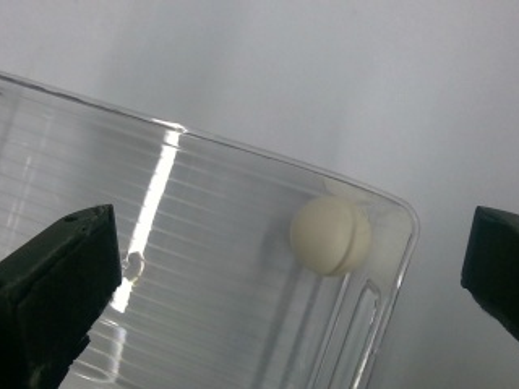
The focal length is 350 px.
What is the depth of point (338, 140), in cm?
20.7
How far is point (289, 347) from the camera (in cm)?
20.9
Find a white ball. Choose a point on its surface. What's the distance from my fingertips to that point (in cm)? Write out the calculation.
Where the fingertips would meet: pixel (289, 218), depth ≈ 11.4 cm
White ball: pixel (330, 227), depth ≈ 16.5 cm
Ahead = object depth - fingertip depth = 16.5 - 11.4 = 5.1 cm
Right of the fingertips ≈ 2.3 cm
Down from the fingertips ≈ 0.8 cm
Straight-line distance = √(ahead² + right² + down²) = √(5.1² + 2.3² + 0.8²) = 5.7 cm
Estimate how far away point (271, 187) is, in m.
0.21
